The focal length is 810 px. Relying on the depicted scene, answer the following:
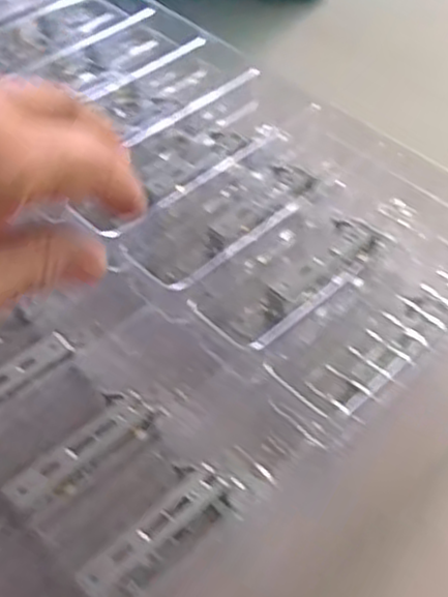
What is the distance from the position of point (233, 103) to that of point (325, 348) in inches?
8.11

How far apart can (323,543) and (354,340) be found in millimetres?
108

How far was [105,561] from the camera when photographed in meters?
0.318

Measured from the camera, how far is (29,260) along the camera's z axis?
270mm

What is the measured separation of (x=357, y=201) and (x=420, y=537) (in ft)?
0.635

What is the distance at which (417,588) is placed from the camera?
1.404ft

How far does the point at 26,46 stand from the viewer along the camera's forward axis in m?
0.599

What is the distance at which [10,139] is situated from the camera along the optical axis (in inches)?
9.30

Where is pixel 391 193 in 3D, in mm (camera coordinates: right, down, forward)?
(98, -61, 463)

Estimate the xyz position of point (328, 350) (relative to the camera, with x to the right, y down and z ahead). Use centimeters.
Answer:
(5.2, 2.6, 39.8)

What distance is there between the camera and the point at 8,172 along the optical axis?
236 mm

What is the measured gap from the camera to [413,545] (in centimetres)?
44.1

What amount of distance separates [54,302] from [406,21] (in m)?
0.539

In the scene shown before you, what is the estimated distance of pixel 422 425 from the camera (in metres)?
0.477

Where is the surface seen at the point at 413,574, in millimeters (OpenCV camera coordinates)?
(103, 150, 432)

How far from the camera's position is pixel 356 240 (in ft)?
1.383
